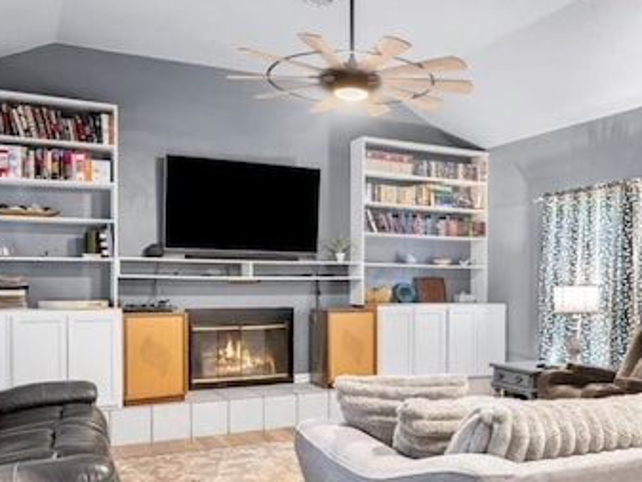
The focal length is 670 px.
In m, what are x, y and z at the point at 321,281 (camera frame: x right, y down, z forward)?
(0.02, 0.39, 6.57)

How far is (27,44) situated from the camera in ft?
18.6

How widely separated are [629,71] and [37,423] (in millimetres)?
4595

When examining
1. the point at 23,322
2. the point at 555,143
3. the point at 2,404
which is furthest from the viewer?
the point at 555,143

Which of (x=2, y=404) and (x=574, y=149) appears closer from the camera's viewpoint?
(x=2, y=404)

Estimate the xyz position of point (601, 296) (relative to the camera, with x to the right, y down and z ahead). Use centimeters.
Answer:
(240, 47, 553)

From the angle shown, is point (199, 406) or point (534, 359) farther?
point (534, 359)

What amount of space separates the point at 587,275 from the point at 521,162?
1.47m

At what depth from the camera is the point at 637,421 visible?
6.30 ft

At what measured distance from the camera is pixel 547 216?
20.4 ft

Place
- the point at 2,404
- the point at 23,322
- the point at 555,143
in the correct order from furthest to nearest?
the point at 555,143 → the point at 23,322 → the point at 2,404

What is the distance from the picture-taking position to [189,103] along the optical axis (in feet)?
20.6

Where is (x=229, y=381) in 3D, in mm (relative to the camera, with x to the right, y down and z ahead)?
(-801, 1271, 6119)

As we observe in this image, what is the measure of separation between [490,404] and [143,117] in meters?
4.96

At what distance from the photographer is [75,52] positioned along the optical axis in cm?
599

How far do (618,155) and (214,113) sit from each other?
359cm

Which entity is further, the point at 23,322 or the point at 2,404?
the point at 23,322

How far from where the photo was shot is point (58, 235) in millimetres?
5829

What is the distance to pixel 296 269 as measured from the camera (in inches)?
257

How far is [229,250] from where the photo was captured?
616 cm

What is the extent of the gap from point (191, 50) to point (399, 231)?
2.54m

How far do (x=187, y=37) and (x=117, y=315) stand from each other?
2.28 metres

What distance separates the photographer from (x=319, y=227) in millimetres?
6633
